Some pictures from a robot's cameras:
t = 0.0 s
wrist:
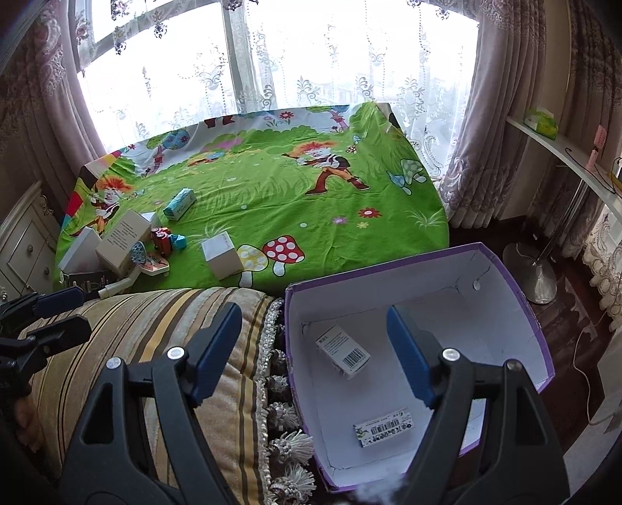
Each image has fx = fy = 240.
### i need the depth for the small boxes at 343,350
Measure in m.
0.29 meters

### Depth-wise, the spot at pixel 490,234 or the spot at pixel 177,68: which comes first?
the spot at pixel 177,68

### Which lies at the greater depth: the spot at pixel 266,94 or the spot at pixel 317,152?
the spot at pixel 266,94

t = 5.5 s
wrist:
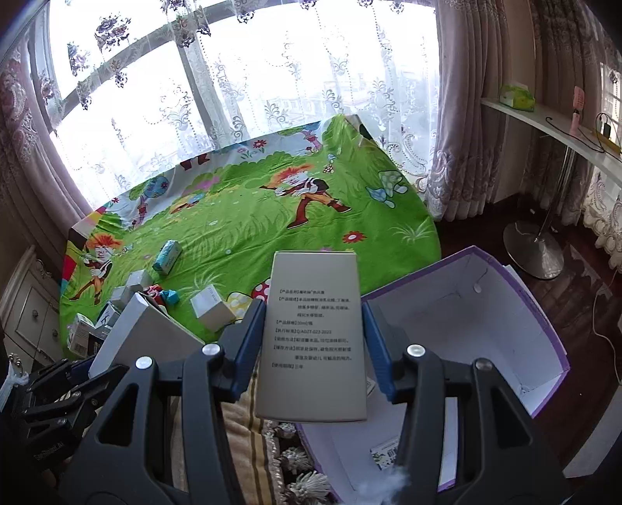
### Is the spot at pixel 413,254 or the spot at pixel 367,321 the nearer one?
the spot at pixel 367,321

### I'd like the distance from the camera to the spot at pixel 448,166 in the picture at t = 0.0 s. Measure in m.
0.97 meters

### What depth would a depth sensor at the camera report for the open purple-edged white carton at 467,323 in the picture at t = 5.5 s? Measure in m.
0.32 meters

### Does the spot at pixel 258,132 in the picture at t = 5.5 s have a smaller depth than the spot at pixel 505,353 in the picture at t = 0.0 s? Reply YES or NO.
NO

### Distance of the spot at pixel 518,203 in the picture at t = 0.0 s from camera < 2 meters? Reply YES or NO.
YES

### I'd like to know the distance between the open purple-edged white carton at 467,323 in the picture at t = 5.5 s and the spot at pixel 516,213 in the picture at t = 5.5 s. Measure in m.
1.31 meters

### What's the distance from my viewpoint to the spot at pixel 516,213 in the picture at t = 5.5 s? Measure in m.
1.09 meters

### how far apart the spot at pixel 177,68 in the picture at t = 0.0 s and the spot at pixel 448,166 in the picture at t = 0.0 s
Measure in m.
1.20 meters

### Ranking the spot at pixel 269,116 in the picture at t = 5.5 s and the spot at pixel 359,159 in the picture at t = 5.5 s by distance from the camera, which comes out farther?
the spot at pixel 269,116 in the picture at t = 5.5 s

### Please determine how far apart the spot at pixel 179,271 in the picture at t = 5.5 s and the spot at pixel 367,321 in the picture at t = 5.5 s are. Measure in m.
0.40 meters

